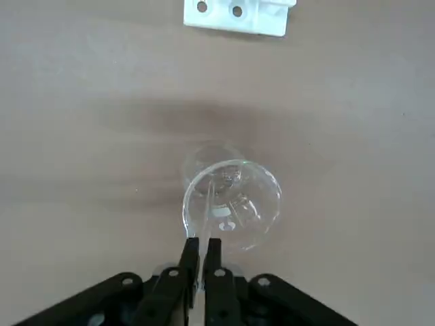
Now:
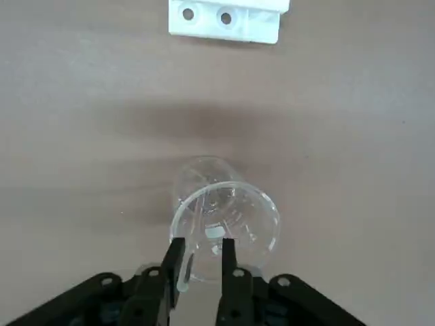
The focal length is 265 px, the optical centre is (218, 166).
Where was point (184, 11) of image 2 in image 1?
[198, 3]
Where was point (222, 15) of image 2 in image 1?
[234, 8]
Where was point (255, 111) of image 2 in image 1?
[262, 100]
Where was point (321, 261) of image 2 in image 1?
[321, 246]
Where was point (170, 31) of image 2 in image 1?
[184, 22]
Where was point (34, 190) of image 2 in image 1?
[55, 169]
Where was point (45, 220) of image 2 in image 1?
[64, 197]
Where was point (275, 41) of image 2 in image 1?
[283, 34]
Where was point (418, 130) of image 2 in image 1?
[418, 123]
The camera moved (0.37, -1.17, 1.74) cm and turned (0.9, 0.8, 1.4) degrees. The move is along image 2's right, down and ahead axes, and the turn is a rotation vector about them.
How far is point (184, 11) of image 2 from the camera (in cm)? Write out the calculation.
Same point in image 1: (198, 3)
Lens distortion: small
Corrected for the turn = (198, 3) rotated by (-0.9, -0.8, -1.4) degrees = (191, 9)
Disparity in x = 191 - 184 = 7 px, too small to triangulate
Depth by eye ≈ 22.6 cm
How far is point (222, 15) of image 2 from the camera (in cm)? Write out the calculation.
Same point in image 1: (234, 8)
Lens distortion: small
Corrected for the turn = (234, 8) rotated by (-0.9, -0.8, -1.4) degrees = (226, 13)
Disparity in x = 226 - 222 = 4 px, too small to triangulate
Depth by eye ≈ 23.4 cm
